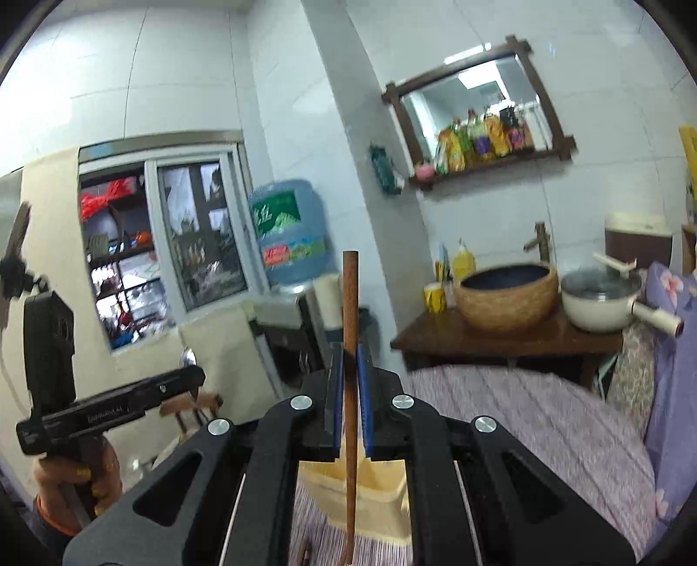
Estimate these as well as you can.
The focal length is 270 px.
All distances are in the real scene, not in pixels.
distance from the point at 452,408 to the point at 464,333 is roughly 383 mm
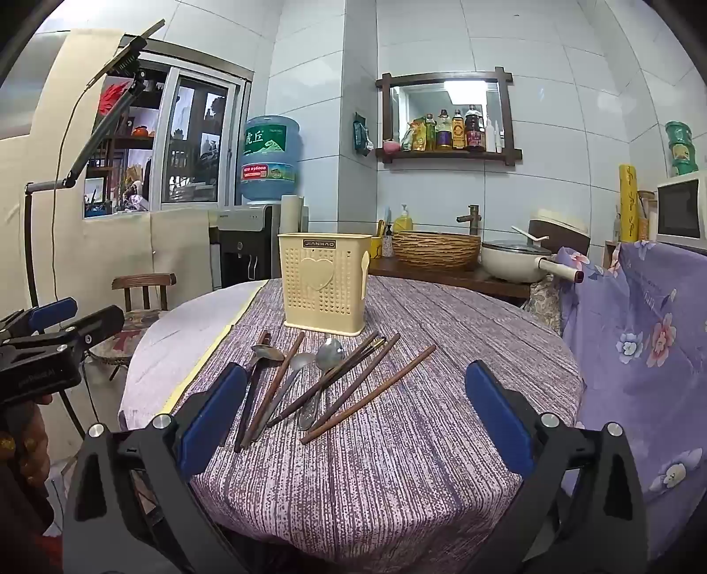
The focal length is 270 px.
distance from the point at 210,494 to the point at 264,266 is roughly 968 mm
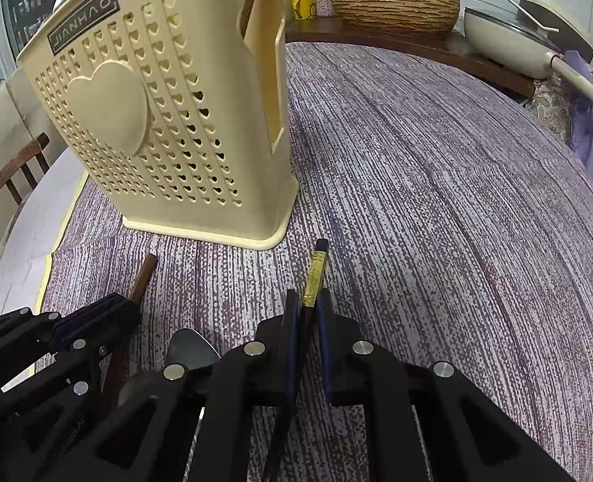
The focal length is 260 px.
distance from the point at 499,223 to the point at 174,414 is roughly 207 mm
